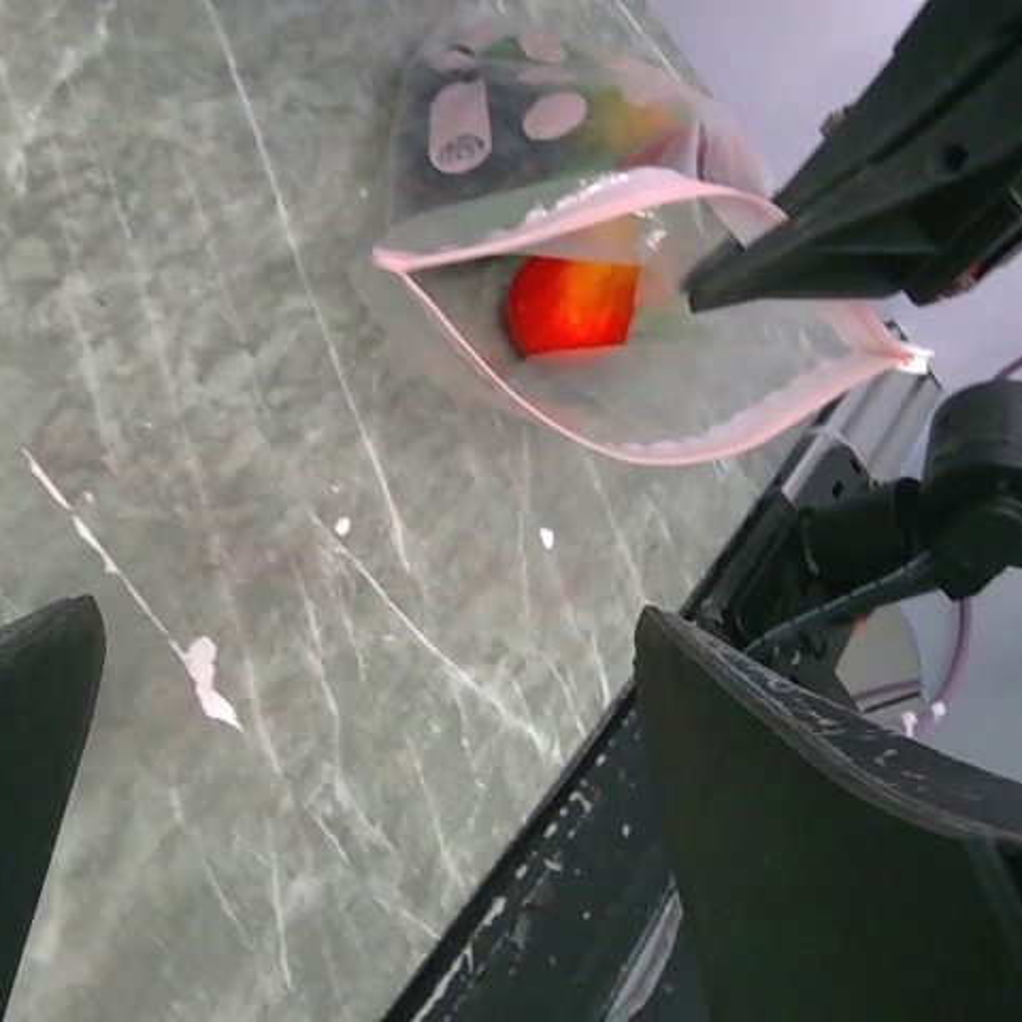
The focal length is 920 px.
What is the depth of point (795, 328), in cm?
35.6
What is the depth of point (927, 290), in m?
0.303
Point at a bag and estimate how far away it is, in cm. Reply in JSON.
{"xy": [554, 186], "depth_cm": 27.4}
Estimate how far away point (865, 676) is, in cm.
51.5
